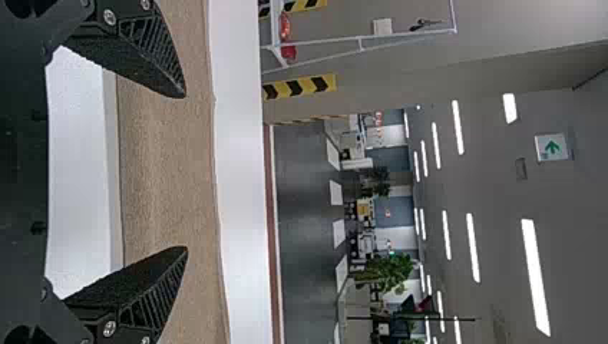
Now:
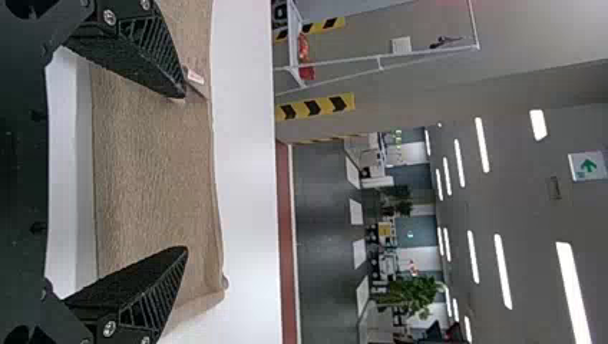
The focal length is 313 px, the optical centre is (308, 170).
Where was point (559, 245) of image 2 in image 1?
[524, 222]
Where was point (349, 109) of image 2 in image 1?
[330, 90]
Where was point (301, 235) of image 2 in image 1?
[283, 215]
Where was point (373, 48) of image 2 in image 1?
[355, 29]
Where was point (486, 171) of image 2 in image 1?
[461, 153]
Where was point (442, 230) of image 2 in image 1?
[418, 210]
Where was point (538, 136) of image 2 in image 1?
[509, 120]
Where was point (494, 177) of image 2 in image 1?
[467, 158]
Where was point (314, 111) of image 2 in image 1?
[296, 91]
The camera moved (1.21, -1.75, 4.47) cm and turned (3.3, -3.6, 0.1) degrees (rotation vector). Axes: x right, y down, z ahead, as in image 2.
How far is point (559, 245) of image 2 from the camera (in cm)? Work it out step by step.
Same point in image 1: (524, 222)
Lens distortion: small
Corrected for the turn = (524, 222) rotated by (-3.3, 3.6, -0.1) degrees = (557, 243)
Parallax in x = 557 - 559 = -2 px, too small to triangulate
Depth: about 332.2 cm
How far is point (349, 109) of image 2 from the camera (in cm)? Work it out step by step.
Same point in image 1: (330, 90)
Lens distortion: small
Corrected for the turn = (330, 90) rotated by (-3.3, 3.6, -0.1) degrees = (349, 108)
Parallax in y = 108 - 109 = -1 px, too small to triangulate
Depth: about 223.9 cm
